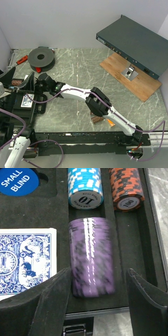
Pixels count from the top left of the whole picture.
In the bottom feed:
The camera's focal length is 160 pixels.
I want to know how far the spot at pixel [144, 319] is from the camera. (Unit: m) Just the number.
0.079

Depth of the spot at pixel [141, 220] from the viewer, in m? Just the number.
0.202

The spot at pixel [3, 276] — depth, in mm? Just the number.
146

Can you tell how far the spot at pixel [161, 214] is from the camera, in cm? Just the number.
25.7

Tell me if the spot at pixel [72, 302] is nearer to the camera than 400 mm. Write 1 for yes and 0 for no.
1

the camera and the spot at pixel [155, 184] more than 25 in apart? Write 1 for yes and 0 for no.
0

